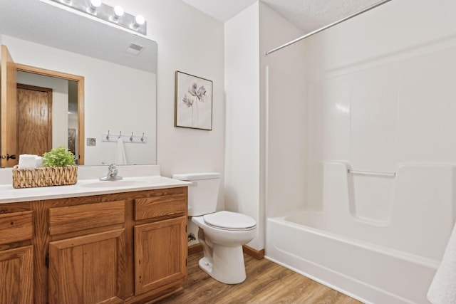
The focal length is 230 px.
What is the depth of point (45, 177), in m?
1.366
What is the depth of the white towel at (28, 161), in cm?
134.5
